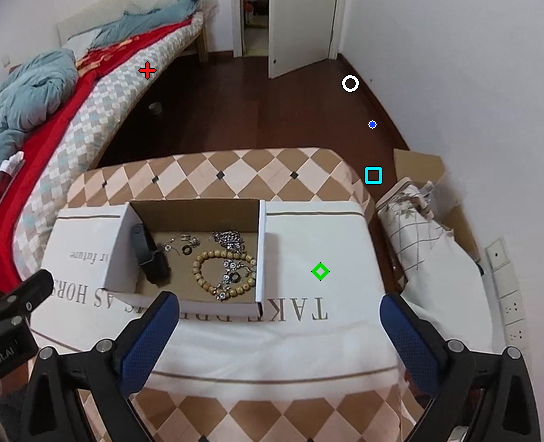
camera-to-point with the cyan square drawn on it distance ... 103.3 cm
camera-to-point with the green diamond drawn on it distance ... 30.4 cm
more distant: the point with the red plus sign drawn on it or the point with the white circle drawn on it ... The point with the white circle drawn on it
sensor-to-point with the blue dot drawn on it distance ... 126.1 cm
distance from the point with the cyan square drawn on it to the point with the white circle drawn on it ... 98.7 cm
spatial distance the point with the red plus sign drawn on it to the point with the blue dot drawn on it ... 121.7 cm
